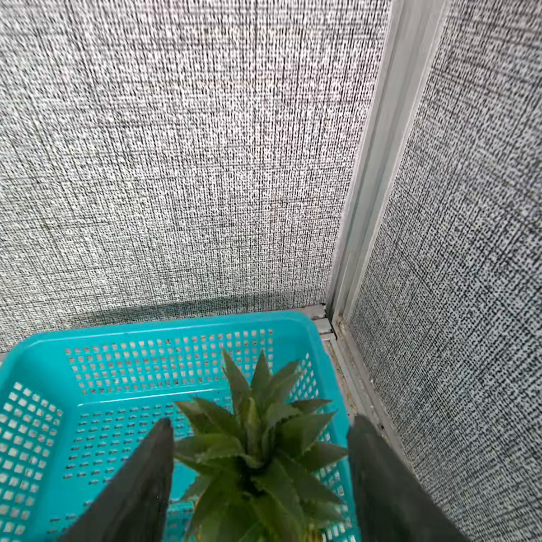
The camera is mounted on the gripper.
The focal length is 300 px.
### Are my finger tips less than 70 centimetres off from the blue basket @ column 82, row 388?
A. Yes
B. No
A. Yes

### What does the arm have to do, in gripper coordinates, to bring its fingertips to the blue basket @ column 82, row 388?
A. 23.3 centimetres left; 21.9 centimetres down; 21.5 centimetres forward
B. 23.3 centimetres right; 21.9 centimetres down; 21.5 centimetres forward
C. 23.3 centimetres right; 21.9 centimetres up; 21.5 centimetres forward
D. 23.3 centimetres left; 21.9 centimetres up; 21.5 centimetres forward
A. 23.3 centimetres left; 21.9 centimetres down; 21.5 centimetres forward

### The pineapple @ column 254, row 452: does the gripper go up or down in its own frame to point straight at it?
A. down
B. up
A. down

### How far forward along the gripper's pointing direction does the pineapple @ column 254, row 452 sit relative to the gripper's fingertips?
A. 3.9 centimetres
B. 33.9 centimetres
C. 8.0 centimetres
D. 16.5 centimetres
A. 3.9 centimetres

